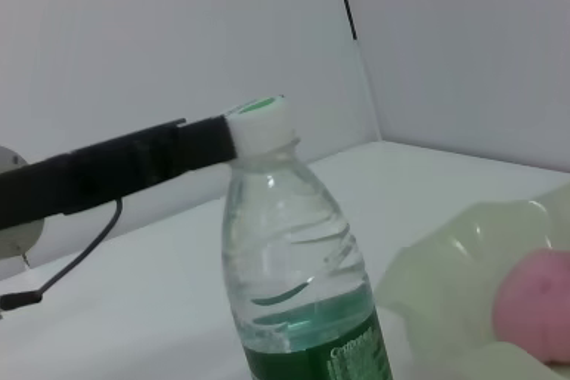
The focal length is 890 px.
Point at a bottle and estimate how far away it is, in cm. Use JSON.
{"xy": [318, 354], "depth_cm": 36.0}
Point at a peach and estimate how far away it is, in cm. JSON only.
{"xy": [558, 306], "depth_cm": 44.2}
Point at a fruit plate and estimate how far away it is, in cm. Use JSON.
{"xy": [455, 294], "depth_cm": 49.8}
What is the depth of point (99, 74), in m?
0.889
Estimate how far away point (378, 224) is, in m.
0.748
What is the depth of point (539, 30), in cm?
71.9
